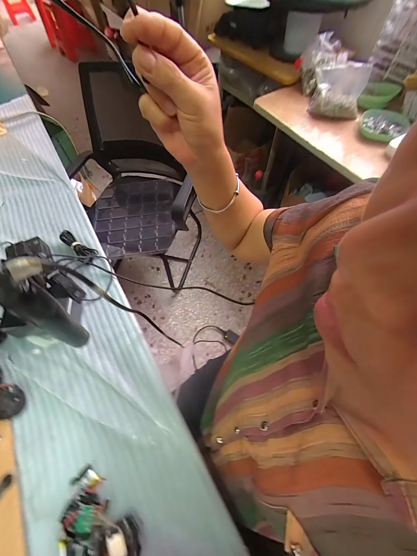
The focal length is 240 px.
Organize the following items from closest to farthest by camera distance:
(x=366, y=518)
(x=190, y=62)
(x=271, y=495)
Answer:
(x=366, y=518), (x=190, y=62), (x=271, y=495)

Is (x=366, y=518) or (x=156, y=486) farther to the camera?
(x=156, y=486)

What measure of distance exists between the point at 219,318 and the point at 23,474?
94.8 centimetres

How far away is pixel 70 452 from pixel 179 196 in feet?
2.538

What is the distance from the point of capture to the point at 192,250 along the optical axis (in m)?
1.442

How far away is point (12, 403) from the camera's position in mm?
408

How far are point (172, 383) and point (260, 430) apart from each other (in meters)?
0.929

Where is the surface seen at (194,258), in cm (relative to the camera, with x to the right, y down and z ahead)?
(-8.2, -12.0, 142.6)

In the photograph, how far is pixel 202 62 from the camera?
0.222 meters

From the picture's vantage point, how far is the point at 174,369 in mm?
1131

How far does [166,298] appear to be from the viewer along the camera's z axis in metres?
1.319

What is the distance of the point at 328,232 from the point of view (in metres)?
0.239

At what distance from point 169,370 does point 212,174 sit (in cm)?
102.5

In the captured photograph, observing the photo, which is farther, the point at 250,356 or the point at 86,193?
the point at 86,193

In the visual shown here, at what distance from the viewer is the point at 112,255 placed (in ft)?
3.218

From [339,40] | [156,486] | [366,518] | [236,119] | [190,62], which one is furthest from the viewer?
[236,119]

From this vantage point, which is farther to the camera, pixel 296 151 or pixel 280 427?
pixel 296 151

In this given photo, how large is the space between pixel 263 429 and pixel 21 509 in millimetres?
397

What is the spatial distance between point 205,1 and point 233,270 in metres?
1.304

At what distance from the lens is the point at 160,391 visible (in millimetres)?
427

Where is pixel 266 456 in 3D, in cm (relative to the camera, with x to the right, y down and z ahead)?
(6.2, 19.2, 25.3)

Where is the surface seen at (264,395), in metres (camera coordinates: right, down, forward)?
(0.063, 0.132, 0.265)

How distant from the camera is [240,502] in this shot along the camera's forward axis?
40.4cm
